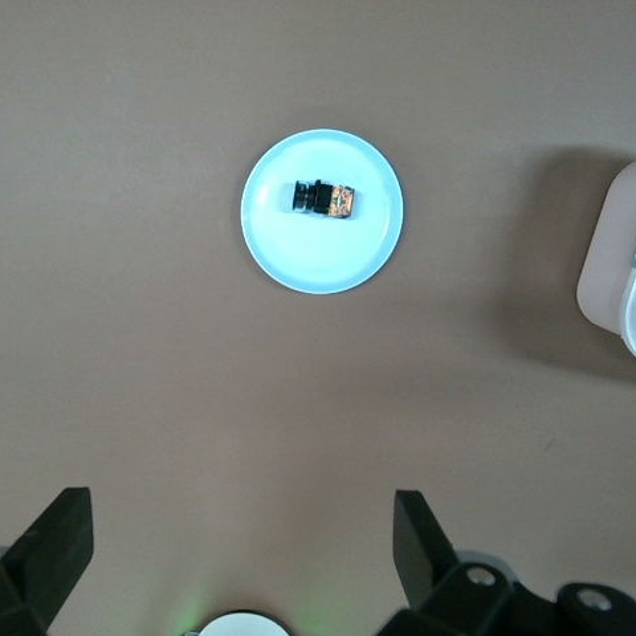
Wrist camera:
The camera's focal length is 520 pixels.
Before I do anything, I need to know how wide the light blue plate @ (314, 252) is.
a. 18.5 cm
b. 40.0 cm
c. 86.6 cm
a
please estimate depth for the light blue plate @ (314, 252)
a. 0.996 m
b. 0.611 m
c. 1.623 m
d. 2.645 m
b
